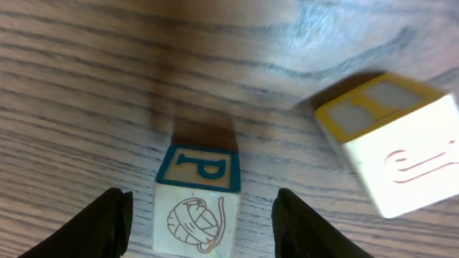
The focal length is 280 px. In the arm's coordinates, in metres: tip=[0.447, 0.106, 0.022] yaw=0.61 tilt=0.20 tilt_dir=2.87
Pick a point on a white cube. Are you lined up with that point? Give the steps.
White cube: at (198, 177)
Going straight down, the gripper lands at: (190, 204)
Gap right in the image ~ 0.003 m
Gap up in the image ~ 0.009 m
Image right, in the arm's axes = (cos(yaw), sin(yaw)) = (cos(0.61), sin(0.61)) = (0.820, 0.573)
Image up, in the arm's axes = (-sin(yaw), cos(yaw)) = (-0.573, 0.820)
Move = gap right * image right + gap up * image up = 0.003 * (0.820, 0.573) + 0.009 * (-0.573, 0.820) = (-0.003, 0.009) m
Goal = tip + move = (0.447, 0.106) + (-0.003, 0.009) = (0.444, 0.115) m
Distance to move = sqrt((-0.003)**2 + 0.009**2) = 0.009 m
Lined up (within 0.02 m)? 0.009 < 0.02, so yes
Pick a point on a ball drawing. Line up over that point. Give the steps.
Ball drawing: at (196, 228)
Going straight down, the gripper lands at: (190, 204)
Gap right in the image ~ 0.003 m
Gap up in the image ~ -0.007 m
Image right, in the arm's axes = (cos(yaw), sin(yaw)) = (cos(0.61), sin(0.61)) = (0.820, 0.573)
Image up, in the arm's axes = (-sin(yaw), cos(yaw)) = (-0.573, 0.820)
Move = gap right * image right + gap up * image up = 0.003 * (0.820, 0.573) + (-0.007) * (-0.573, 0.820) = (0.006, -0.004) m
Goal = tip + move = (0.447, 0.106) + (0.006, -0.004) = (0.453, 0.102) m
Distance to move = sqrt(0.006**2 + (-0.004)**2) = 0.007 m
Lined up already (within 0.02 m)? 0.007 < 0.02, so yes
